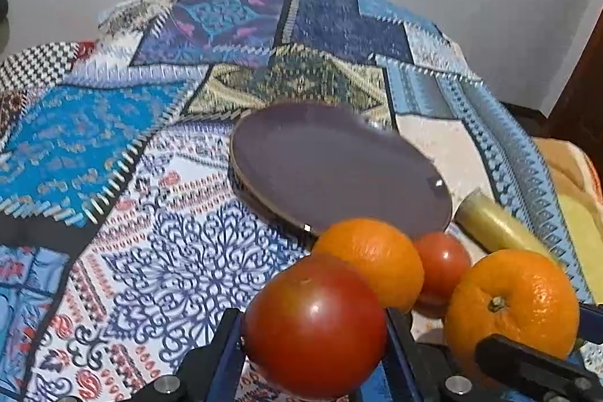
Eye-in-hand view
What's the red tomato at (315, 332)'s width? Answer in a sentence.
Measured across, the red tomato at (315, 332) comes to 42 mm.
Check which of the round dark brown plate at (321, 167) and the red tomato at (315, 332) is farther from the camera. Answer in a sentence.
In this photo, of the round dark brown plate at (321, 167) and the red tomato at (315, 332), the more distant one is the round dark brown plate.
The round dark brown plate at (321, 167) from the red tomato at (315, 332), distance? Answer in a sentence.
A straight line from the round dark brown plate at (321, 167) to the red tomato at (315, 332) would be 216 mm long.
